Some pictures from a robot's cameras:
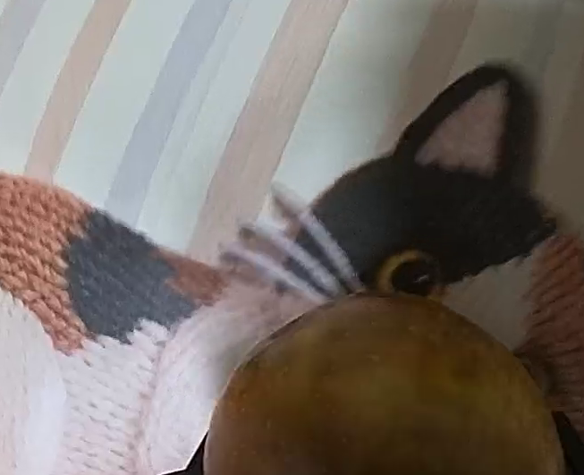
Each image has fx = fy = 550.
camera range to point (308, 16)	0.144 metres
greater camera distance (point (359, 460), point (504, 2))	point (504, 2)
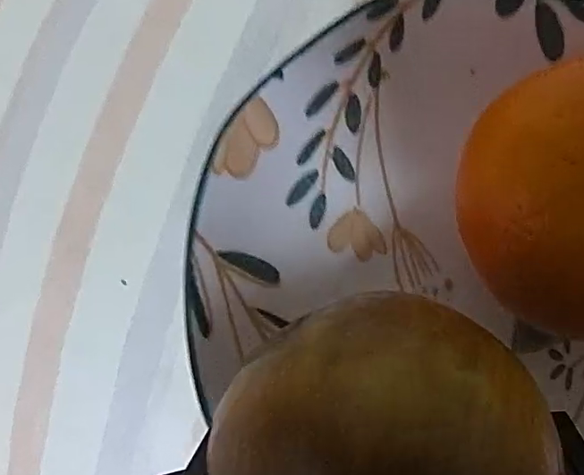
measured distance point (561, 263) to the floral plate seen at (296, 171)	0.070 metres
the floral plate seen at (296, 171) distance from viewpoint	0.140 metres
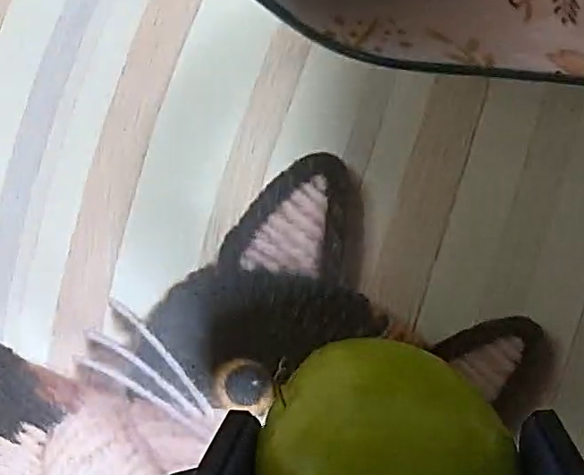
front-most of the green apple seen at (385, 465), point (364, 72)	the green apple seen at (385, 465)
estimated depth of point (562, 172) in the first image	0.130 metres
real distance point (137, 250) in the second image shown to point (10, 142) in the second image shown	0.063 metres
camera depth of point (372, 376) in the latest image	0.101 metres
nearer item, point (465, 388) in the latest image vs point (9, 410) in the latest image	point (465, 388) in the latest image
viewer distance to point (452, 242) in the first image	0.134 metres
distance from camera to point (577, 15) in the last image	0.121 metres
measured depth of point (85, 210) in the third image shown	0.145 metres
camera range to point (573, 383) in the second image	0.137 metres
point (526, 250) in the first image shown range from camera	0.131 metres
